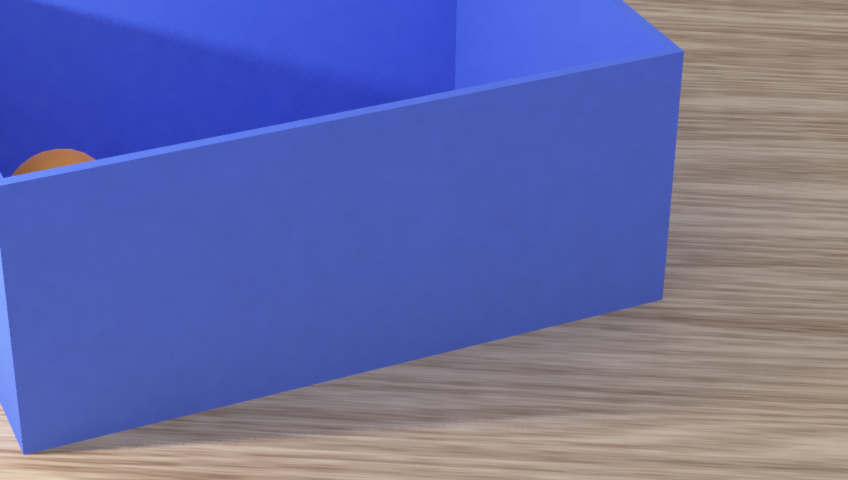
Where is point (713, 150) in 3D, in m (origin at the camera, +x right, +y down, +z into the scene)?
(0.201, -0.062, 1.431)

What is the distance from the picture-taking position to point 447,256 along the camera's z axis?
1.184m

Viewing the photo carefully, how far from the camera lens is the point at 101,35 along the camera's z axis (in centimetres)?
135.5

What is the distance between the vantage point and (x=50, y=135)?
1376 millimetres

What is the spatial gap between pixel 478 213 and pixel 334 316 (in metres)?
0.101

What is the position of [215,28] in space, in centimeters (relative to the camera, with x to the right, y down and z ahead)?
(-14.0, -14.2, 138.7)

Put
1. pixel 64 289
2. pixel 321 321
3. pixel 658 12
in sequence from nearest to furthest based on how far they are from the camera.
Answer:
1. pixel 64 289
2. pixel 321 321
3. pixel 658 12

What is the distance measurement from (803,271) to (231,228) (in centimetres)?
39.1

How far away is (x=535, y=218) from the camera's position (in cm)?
119.7

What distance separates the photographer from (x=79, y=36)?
1.349 m

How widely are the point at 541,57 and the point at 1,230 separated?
0.427m

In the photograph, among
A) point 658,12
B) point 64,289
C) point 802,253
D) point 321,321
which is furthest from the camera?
point 658,12

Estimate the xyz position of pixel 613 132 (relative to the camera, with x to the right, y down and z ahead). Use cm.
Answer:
(10.9, -6.2, 118.9)

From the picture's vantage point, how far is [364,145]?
3.682ft

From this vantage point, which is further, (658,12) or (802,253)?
(658,12)

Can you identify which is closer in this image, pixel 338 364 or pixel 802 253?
pixel 338 364

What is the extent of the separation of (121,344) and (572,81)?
290 mm

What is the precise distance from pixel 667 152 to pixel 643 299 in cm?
10.2

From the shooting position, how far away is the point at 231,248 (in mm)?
1120

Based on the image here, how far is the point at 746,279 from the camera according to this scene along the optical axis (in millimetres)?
1291

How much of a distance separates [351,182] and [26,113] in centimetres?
32.4

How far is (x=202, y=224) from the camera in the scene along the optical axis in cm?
110.4
